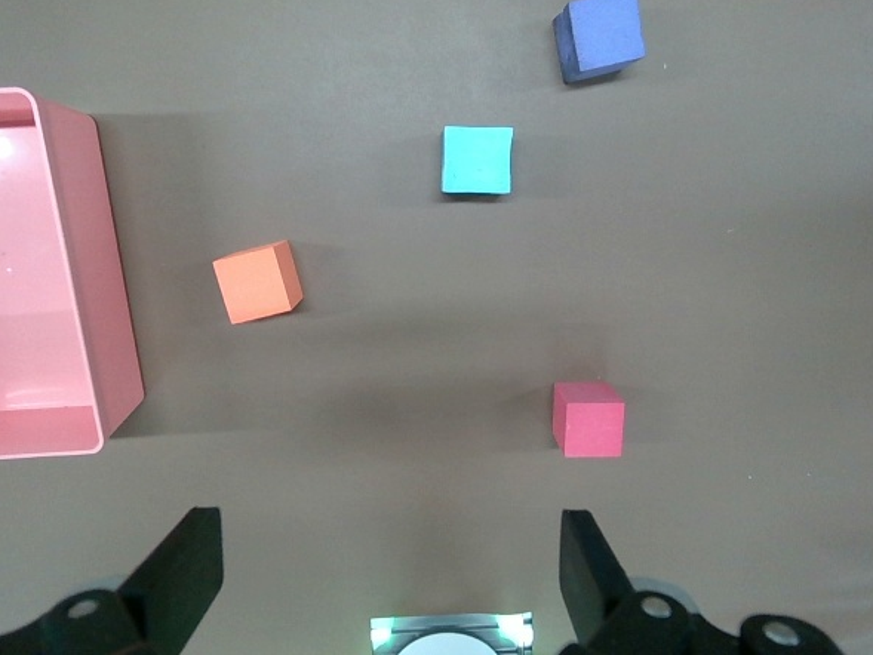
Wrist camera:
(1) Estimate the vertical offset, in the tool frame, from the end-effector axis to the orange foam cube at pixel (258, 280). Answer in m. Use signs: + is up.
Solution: 0.05
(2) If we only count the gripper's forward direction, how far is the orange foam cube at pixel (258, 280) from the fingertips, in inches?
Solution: 15
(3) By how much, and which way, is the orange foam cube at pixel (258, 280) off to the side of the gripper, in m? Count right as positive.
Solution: -0.15
